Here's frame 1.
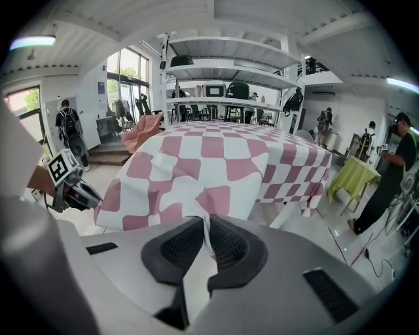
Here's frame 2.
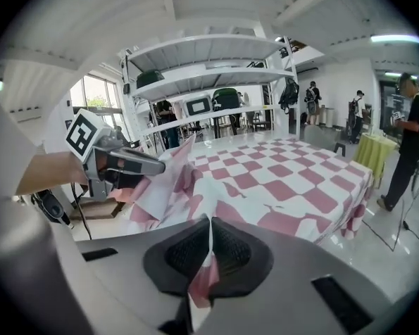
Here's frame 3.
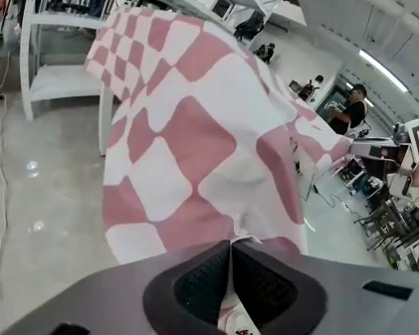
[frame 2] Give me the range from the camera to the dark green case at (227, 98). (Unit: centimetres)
102
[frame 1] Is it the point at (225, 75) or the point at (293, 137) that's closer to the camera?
point at (293, 137)
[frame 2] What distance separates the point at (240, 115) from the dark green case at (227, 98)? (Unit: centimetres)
341
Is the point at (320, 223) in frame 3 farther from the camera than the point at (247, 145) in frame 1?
Yes
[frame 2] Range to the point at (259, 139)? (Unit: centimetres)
133
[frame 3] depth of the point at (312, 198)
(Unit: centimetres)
171
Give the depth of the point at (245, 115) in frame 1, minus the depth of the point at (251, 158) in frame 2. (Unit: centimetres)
340
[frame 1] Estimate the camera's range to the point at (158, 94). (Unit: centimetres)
538
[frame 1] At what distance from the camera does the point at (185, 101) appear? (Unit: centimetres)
112
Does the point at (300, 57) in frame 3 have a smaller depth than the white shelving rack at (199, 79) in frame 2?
No
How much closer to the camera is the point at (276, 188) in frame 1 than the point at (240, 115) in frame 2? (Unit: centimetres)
358
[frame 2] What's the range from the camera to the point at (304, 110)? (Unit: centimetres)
360
